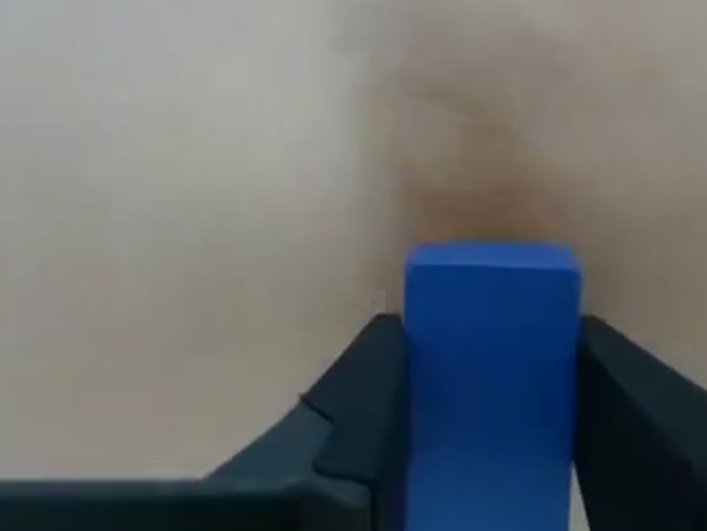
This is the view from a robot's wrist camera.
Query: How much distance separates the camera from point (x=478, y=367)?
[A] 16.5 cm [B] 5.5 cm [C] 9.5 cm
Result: [C]
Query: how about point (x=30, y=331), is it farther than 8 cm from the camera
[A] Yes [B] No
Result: [A]
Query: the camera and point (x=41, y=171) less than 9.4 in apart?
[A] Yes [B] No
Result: [A]
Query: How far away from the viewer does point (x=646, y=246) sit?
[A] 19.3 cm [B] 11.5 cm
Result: [B]
